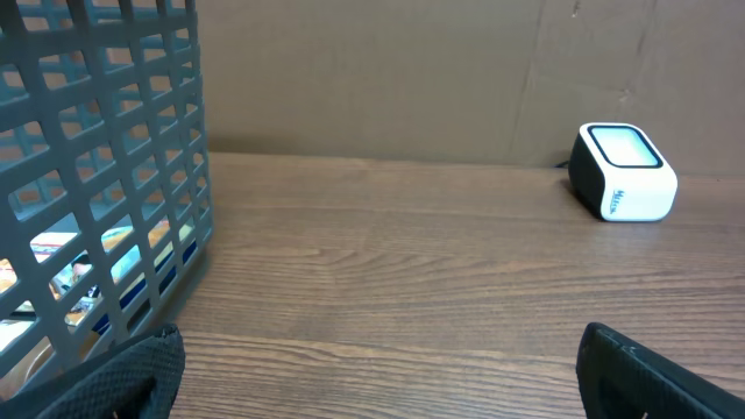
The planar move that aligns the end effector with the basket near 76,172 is 14.0 centimetres to the left and 1.0 centimetres up.
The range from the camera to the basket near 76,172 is 17.8 centimetres.
